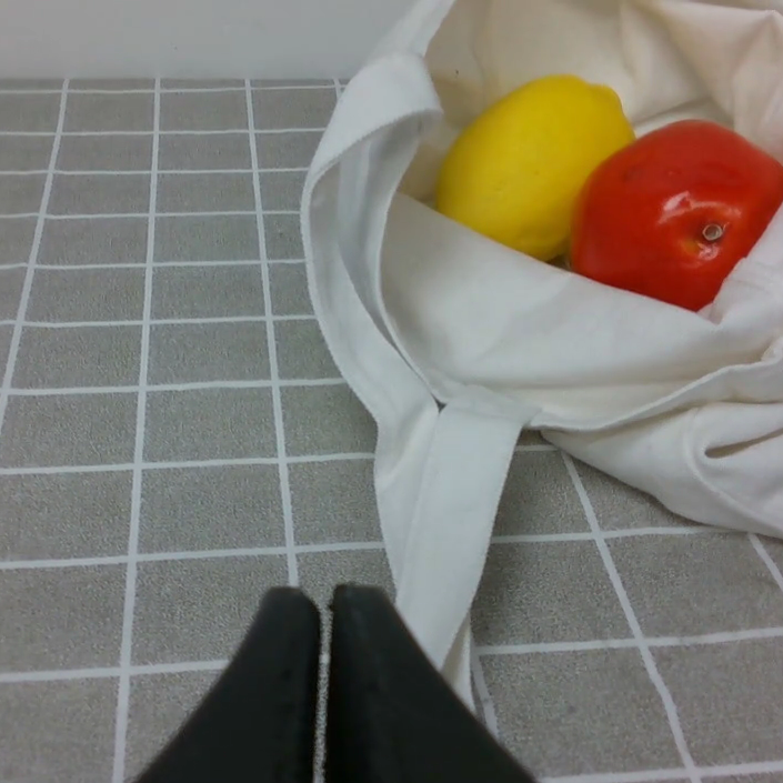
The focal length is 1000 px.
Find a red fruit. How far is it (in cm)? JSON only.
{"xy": [683, 196], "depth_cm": 31.6}
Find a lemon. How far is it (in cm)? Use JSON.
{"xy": [525, 153], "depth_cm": 36.7}
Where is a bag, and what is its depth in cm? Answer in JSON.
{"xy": [713, 401], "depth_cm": 29.4}
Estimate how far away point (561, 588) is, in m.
0.290
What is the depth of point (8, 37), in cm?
51.5
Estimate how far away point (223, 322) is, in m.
0.379
